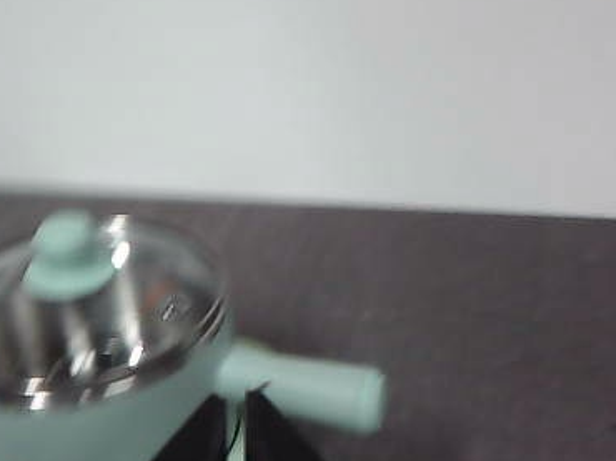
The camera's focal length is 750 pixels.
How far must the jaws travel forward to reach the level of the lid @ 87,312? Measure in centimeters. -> 26.2cm
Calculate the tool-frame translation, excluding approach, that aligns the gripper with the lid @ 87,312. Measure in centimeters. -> left: 7.9cm, down: 11.3cm
